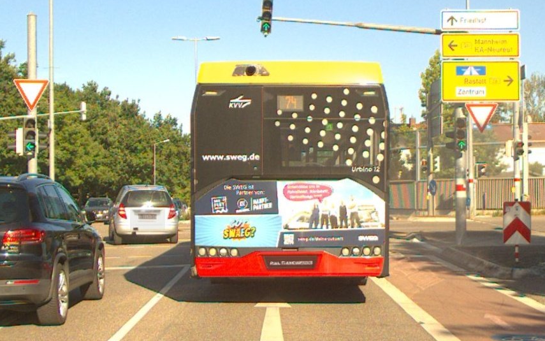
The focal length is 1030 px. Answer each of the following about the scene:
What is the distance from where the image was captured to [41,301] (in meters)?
11.1

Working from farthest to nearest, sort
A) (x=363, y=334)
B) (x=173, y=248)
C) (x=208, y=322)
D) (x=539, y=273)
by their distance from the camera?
(x=173, y=248), (x=539, y=273), (x=208, y=322), (x=363, y=334)

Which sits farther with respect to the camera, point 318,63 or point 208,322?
point 318,63

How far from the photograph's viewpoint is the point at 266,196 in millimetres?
12712

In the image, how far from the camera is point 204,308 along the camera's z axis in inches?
508

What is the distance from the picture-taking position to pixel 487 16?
25997 millimetres

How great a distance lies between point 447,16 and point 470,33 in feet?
2.37

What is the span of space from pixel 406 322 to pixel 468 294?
311 cm

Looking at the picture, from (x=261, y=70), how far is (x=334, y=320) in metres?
3.15

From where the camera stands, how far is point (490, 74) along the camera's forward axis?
2598 centimetres

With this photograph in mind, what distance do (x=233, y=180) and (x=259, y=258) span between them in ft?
3.18

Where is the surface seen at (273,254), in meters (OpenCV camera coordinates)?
(0.01, 0.99, 12.76)

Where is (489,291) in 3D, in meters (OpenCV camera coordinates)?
(3.19, 1.71, 15.06)

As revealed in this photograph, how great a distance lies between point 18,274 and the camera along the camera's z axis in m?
10.9

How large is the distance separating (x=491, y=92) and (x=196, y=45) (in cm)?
2763

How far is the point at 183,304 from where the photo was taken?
13238mm

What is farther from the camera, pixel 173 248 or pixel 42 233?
pixel 173 248

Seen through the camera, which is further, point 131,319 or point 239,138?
point 239,138

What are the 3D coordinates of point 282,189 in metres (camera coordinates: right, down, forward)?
(0.13, 0.23, 13.00)

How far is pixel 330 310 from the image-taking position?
12966 mm

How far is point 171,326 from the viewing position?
11364 mm

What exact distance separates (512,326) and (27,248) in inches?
212

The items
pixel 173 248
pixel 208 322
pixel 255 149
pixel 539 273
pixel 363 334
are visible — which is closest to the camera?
pixel 363 334
